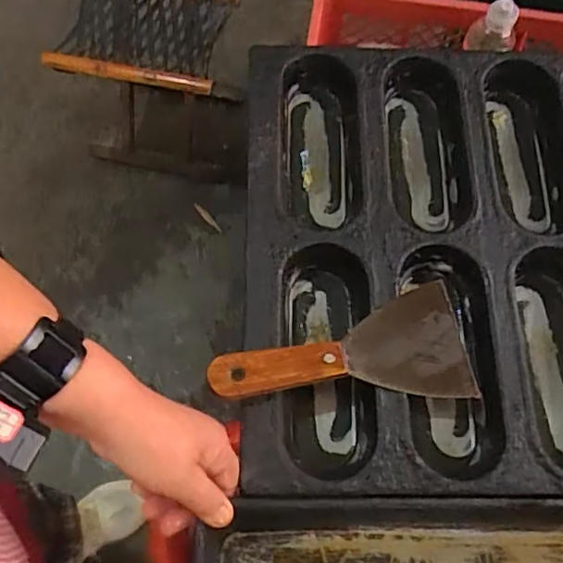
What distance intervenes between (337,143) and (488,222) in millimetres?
161

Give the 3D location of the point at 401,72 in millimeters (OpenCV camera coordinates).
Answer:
(116, -202, 575)

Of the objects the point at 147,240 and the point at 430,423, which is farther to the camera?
the point at 147,240

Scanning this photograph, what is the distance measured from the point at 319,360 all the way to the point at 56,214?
1.15m

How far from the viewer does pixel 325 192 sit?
551 mm

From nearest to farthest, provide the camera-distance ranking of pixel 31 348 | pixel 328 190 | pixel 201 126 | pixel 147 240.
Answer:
pixel 31 348 → pixel 328 190 → pixel 147 240 → pixel 201 126

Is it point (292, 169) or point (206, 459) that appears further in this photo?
point (292, 169)

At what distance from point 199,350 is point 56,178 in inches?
21.59

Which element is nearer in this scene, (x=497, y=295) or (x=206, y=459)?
(x=206, y=459)

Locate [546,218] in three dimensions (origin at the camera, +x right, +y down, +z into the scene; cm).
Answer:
(24.6, -5.9, 55.0)

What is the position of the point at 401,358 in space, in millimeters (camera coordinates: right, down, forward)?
(91, 59, 452)

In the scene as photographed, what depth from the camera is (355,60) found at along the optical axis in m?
0.56

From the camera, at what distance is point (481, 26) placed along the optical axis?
0.90 metres

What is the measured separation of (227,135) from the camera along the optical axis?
1506mm

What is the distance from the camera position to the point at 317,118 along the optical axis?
58.7cm

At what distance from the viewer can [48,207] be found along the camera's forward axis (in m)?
1.41

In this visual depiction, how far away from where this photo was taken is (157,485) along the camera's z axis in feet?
1.24

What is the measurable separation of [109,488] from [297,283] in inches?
31.30

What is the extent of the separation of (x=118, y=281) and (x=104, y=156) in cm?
30.2

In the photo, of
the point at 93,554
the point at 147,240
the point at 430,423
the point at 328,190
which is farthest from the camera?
the point at 147,240

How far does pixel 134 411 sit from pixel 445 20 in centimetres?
80.9

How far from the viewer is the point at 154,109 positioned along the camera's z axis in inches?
55.66

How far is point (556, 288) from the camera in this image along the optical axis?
0.51 metres
